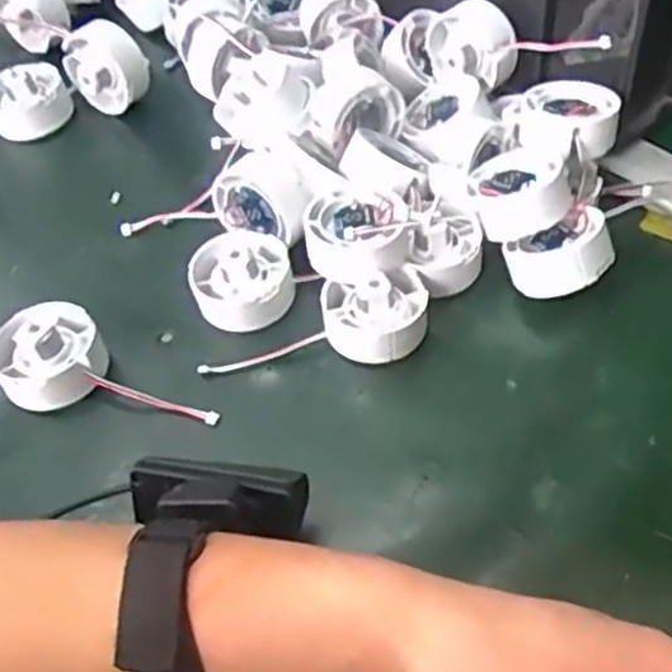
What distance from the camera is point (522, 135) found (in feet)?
1.59

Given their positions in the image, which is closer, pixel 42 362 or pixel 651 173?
pixel 42 362

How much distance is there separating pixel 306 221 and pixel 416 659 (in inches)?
9.83

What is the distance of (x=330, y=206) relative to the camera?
1.469 feet

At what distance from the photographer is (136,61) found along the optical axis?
1.876 feet

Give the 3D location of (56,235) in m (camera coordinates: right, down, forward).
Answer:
(-0.201, -0.072, 0.612)

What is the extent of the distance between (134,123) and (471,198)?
0.29 m

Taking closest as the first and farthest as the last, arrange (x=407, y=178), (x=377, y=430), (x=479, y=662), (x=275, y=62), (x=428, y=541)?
(x=479, y=662) → (x=428, y=541) → (x=377, y=430) → (x=407, y=178) → (x=275, y=62)

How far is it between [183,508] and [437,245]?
212 mm

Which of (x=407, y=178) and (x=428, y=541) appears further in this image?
(x=407, y=178)

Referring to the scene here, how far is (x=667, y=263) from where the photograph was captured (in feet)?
1.48

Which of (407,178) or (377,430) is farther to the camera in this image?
(407,178)

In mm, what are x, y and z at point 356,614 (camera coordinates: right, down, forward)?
(7, 93, 268)

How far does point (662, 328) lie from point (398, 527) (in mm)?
178

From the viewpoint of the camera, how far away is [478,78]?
514 millimetres

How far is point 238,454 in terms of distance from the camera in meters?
0.41

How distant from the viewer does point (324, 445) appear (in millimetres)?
395

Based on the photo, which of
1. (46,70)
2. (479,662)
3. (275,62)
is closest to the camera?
(479,662)

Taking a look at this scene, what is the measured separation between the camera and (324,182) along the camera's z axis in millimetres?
462

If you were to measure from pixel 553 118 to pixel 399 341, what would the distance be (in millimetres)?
156

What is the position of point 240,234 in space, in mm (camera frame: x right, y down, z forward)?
(-53, -57, 472)

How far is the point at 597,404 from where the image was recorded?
396 millimetres

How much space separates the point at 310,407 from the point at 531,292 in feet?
0.44
